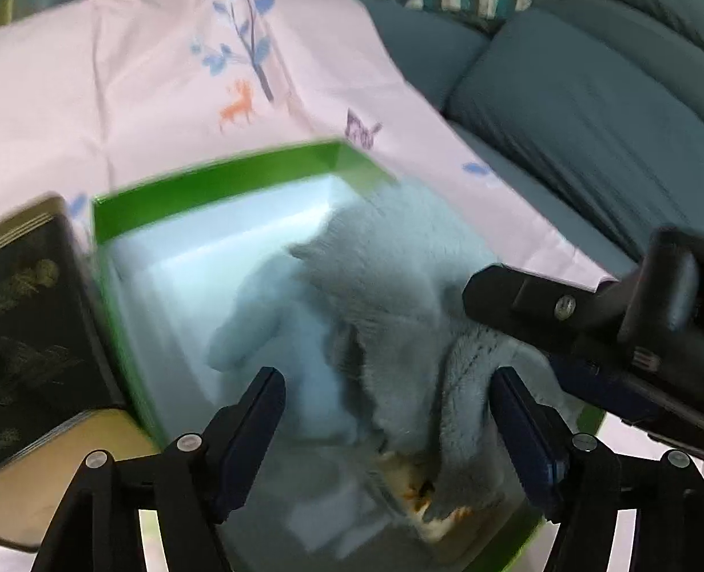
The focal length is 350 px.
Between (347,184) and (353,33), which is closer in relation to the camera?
(347,184)

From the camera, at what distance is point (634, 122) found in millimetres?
434

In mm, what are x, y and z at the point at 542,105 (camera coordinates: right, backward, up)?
(343, -519, 335)

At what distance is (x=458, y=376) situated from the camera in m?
0.10

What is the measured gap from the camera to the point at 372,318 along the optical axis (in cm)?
12.0

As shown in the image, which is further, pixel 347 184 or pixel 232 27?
pixel 232 27

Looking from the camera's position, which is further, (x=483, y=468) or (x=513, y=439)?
(x=483, y=468)

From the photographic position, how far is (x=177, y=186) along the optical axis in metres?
0.21

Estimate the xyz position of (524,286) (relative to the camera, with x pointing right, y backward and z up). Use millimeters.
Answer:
(44, -82, 0)

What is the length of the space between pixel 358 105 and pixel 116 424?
0.45 meters

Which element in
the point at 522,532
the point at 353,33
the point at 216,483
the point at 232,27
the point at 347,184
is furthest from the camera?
the point at 353,33

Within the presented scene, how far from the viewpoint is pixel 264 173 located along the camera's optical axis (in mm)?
249

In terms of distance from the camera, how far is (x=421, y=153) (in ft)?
1.44

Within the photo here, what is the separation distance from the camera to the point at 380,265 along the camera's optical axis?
4.74 inches

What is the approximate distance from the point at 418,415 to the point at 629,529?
245 millimetres

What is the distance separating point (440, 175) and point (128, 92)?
0.42 meters

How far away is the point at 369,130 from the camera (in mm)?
429

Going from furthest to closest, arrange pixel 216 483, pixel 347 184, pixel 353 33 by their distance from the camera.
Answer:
pixel 353 33, pixel 347 184, pixel 216 483

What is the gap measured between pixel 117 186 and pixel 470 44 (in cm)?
77.7

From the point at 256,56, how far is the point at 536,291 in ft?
1.50

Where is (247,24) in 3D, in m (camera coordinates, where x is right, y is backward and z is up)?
(-0.151, -0.365, 0.347)

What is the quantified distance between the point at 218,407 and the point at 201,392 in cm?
1.4

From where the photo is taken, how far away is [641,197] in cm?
43.0
